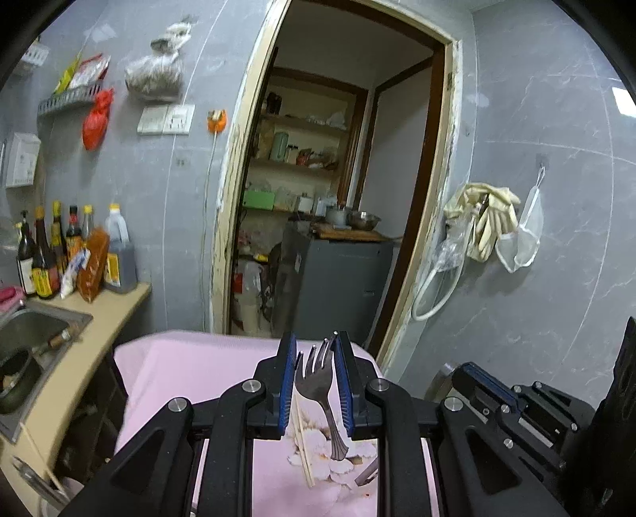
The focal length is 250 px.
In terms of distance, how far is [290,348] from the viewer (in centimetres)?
10.8

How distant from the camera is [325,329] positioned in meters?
1.360

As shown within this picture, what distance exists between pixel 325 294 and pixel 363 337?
0.435 metres

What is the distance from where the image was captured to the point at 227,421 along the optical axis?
6.2 cm

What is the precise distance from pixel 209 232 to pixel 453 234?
79.5 cm

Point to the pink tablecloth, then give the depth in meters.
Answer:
(198, 381), 0.370 meters

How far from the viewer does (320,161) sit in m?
1.917

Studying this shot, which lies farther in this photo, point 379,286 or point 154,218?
point 379,286

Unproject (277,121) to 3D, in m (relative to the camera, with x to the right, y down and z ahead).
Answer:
(-0.301, -1.271, 1.693)

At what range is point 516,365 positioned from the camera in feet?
1.716

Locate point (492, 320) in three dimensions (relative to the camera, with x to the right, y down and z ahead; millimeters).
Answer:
(596, 147, 652)

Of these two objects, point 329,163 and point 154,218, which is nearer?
point 154,218

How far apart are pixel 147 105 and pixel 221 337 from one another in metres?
0.703

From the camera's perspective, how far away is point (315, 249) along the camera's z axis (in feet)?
3.792

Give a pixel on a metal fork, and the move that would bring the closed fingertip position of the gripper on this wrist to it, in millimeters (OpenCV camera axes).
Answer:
(318, 381), offset (2, 20, -11)

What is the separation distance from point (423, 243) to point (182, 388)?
890 millimetres

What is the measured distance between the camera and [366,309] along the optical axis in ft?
4.583

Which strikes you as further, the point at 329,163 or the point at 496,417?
the point at 329,163

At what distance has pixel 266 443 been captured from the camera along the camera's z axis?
309mm
